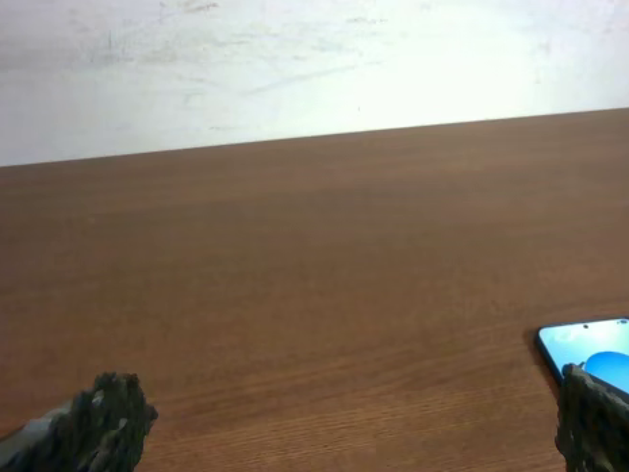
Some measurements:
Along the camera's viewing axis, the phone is 29.6 cm out.
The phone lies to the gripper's right.
